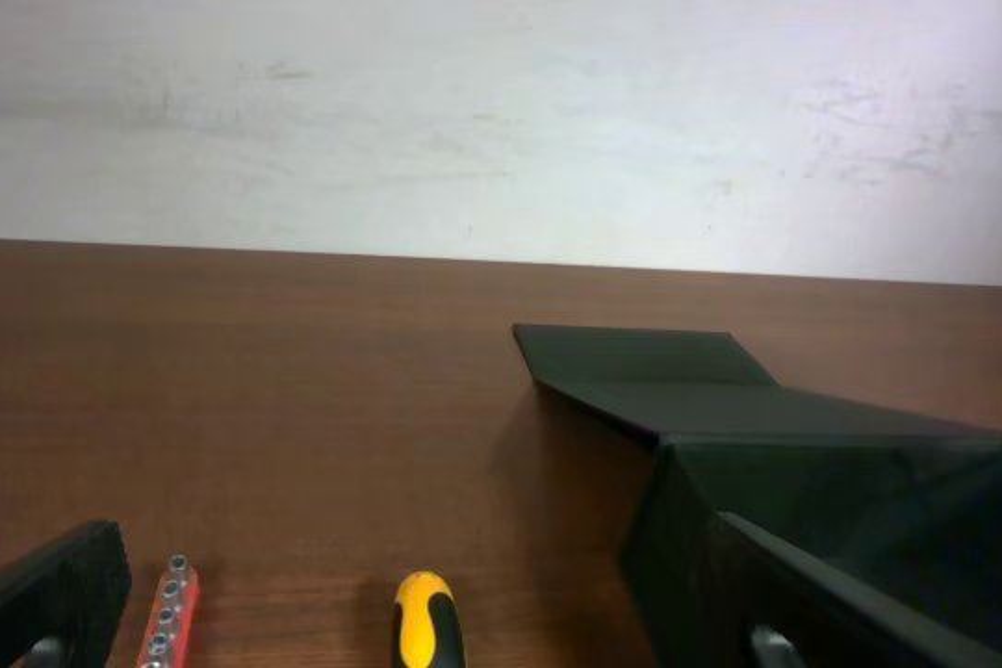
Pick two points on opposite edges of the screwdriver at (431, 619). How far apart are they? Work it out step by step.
Physical size ~ 2.6 cm
Endpoints: (394, 619), (457, 619)
Size in pixels = 457 - 394 = 63 px
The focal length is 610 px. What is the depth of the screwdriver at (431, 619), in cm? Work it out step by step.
Distance from the camera = focal length * physical size / size in pixels = 610 * 2.6 / 63 = 25.2 cm
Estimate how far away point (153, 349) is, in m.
0.443
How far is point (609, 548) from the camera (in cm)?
32.1
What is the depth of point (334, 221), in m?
0.612
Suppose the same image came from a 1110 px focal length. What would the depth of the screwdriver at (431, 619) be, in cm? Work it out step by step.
Distance from the camera = focal length * physical size / size in pixels = 1110 * 2.6 / 63 = 45.8 cm
